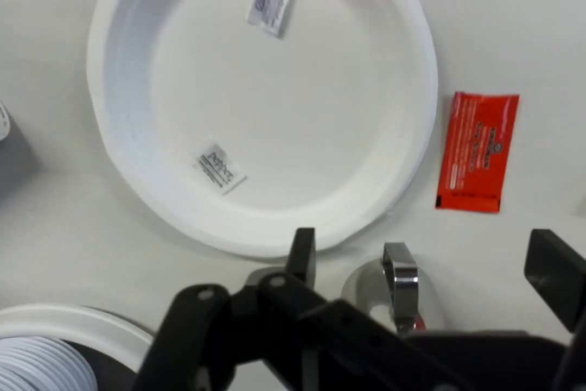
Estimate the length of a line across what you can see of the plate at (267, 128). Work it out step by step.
True size ≈ 21.9 cm
Edges: (100, 128), (432, 128)
Size in the image = 432 − 100 = 332 px
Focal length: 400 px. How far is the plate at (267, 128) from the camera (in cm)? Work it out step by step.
Distance = focal length × true size / size in the image = 400 × 21.9 / 332 = 26.4 cm
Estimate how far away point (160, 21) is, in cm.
26.1
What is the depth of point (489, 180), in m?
0.296
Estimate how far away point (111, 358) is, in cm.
30.7
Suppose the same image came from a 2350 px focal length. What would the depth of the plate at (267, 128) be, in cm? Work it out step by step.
Distance = focal length × true size / size in the image = 2350 × 21.9 / 332 = 155.0 cm
